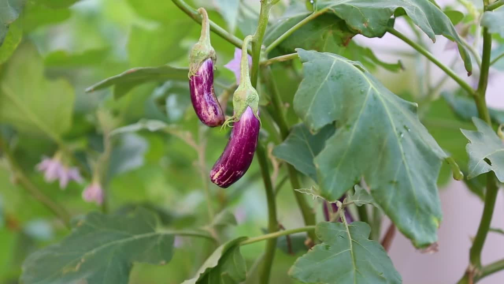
**Question:** Could a parallel gripper set to 0.047 metres close around the curved purple eggplant located at (x=237, y=151)? Answer in JSON.
**Answer:** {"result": true}

**Question:** Give the depth of the curved purple eggplant located at (x=237, y=151) relative to the camera. [metres] Answer in JSON.
**Answer:** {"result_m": 0.622}

**Question:** Next: overall length of the striped purple eggplant located at (x=204, y=77). [metres] Answer in JSON.
**Answer:** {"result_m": 0.106}

